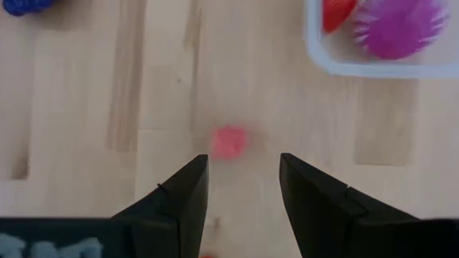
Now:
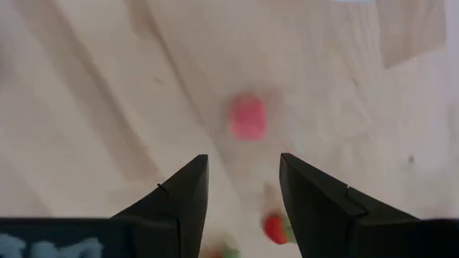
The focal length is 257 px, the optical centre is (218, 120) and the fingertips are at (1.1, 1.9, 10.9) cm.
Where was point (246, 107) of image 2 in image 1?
[231, 130]
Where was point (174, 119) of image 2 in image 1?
[173, 116]
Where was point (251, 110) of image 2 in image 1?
[234, 133]
